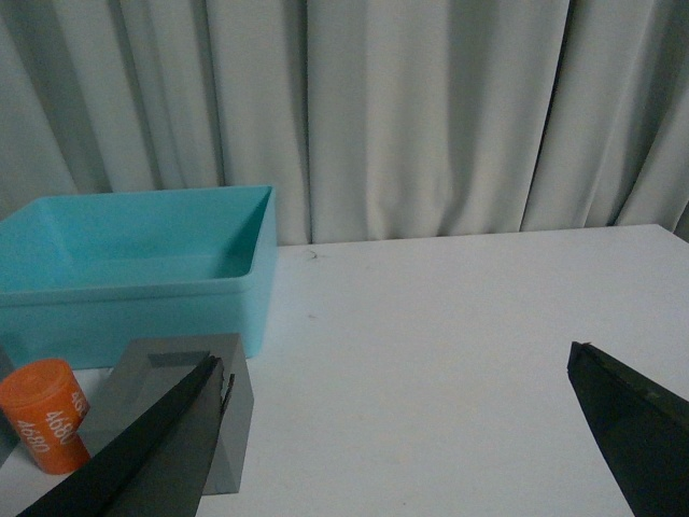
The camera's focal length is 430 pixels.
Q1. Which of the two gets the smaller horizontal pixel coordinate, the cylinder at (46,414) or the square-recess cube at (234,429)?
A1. the cylinder

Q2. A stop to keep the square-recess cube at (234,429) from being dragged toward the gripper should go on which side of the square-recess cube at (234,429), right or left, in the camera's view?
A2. right

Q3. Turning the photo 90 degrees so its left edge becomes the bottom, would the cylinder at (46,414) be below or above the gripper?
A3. below

